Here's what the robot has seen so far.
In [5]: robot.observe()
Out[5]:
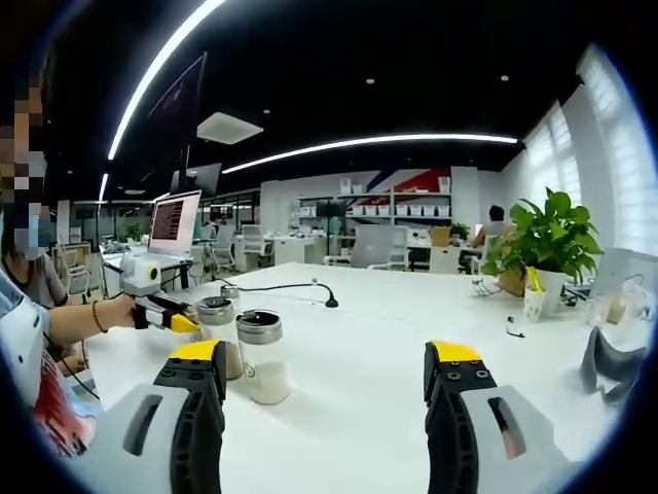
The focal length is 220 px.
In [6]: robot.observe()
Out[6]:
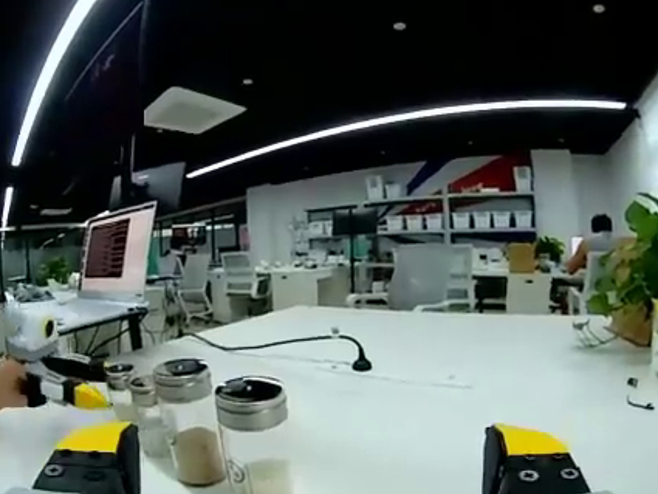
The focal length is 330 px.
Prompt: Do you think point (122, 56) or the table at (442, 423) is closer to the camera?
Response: the table at (442, 423)

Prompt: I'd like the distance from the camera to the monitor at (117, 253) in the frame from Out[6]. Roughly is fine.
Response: about 0.7 m

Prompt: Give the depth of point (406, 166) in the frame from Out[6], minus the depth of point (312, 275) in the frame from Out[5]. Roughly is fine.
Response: 4.4 m

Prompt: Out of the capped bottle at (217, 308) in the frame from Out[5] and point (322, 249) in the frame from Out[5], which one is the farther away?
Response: point (322, 249) in the frame from Out[5]

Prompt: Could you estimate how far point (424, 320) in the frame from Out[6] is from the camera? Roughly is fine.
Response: about 1.0 m

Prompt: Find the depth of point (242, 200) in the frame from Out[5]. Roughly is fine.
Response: about 5.5 m

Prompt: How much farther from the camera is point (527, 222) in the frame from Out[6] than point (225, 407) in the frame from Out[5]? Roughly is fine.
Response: 4.1 m

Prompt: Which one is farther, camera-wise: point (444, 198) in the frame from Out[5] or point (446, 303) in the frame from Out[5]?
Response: point (444, 198) in the frame from Out[5]

